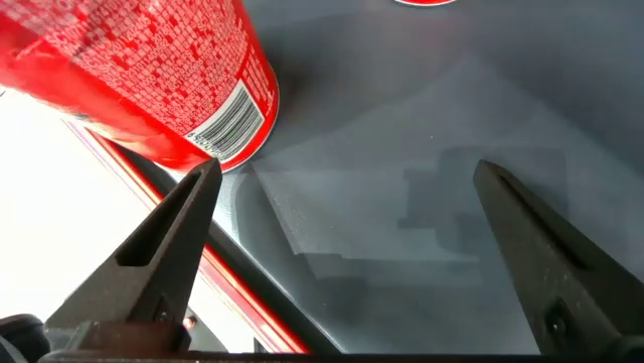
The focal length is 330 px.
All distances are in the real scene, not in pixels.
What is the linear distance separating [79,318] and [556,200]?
164 millimetres

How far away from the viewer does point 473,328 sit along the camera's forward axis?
131 millimetres

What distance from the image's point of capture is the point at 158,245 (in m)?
0.09

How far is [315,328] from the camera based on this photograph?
138 millimetres

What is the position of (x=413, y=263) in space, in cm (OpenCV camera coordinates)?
(3.7, 3.4, 13.6)

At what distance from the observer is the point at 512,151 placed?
14.3 centimetres

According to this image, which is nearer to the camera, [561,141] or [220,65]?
[220,65]

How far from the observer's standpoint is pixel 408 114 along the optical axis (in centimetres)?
14.7

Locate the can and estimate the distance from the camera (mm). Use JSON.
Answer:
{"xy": [132, 70], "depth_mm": 79}

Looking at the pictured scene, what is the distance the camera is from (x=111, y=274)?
0.238 feet

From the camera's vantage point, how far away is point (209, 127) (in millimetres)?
114

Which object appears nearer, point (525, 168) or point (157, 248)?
point (157, 248)

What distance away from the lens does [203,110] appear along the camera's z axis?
10.5 centimetres

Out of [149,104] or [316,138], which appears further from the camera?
[316,138]

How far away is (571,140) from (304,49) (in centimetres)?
12.5

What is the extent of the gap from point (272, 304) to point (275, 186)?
5.1 centimetres

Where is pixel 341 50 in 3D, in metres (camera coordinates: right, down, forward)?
(0.008, -0.061, 0.153)

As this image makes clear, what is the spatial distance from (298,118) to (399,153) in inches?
1.89
